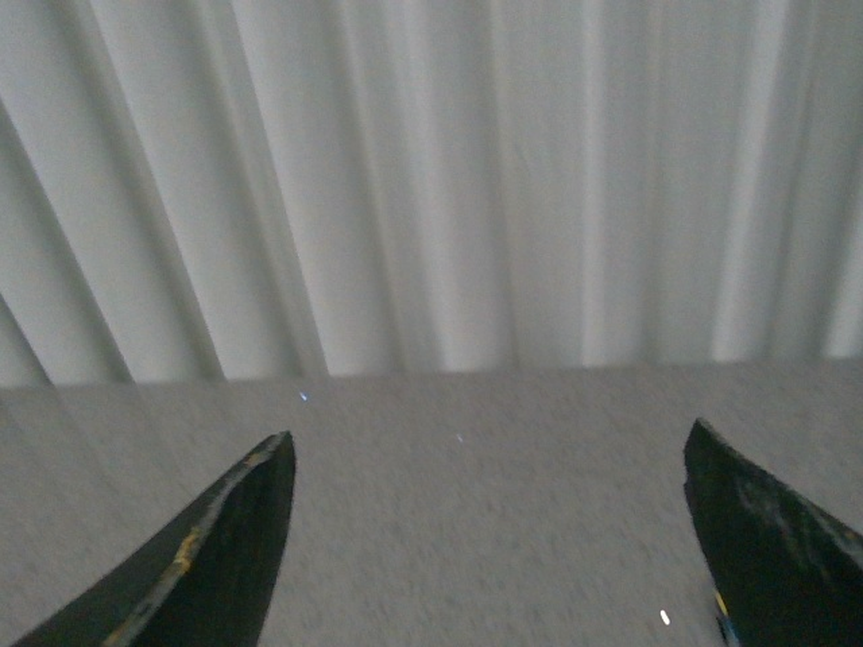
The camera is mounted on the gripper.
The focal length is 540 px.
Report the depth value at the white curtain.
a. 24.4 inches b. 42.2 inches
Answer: a
